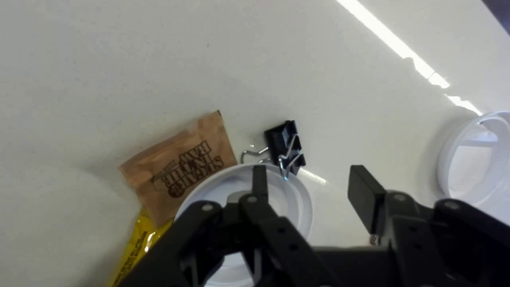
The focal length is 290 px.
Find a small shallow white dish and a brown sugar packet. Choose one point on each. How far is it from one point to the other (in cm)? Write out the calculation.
Small shallow white dish: at (305, 205), depth ≈ 19.6 cm
Brown sugar packet: at (179, 167), depth ≈ 16.3 cm
Offset in the image plane ≈ 8.0 cm
Depth offset = 19.6 − 16.3 = 3.3 cm
Straight-line distance = √(offset in the image plane² + depth offset²) = √(8.0² + 3.3²) = 8.7 cm
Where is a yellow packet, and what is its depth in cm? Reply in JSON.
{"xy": [138, 243], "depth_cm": 16.6}
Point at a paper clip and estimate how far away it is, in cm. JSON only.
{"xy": [283, 139], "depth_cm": 18.4}
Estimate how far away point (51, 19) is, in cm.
13.5
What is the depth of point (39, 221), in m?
0.153
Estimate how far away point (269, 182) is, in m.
0.189
